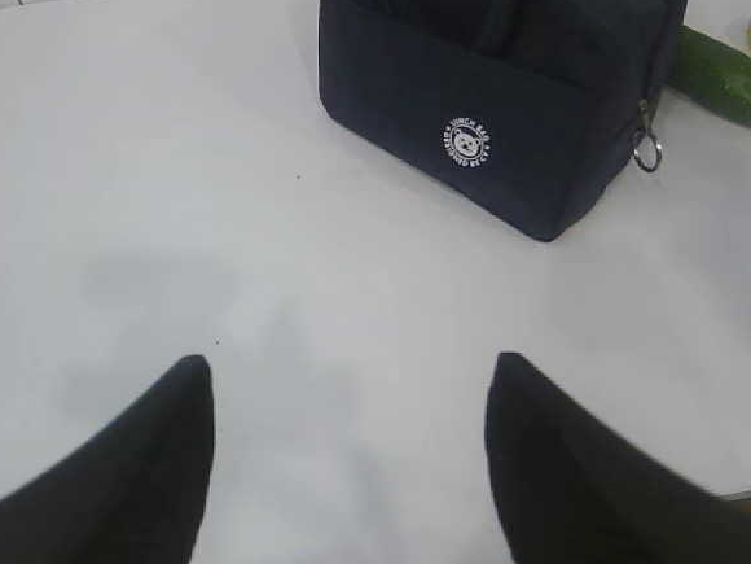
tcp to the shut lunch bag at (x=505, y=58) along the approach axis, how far Around 27.4 cm forward.
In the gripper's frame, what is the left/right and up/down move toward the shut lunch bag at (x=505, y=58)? In the end effector's frame, pointing the fingers straight at the shut lunch bag at (x=505, y=58) calls for a shift of 9.1 cm right and 3.4 cm up.
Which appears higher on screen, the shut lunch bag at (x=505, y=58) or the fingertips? The shut lunch bag at (x=505, y=58) is higher in the frame.
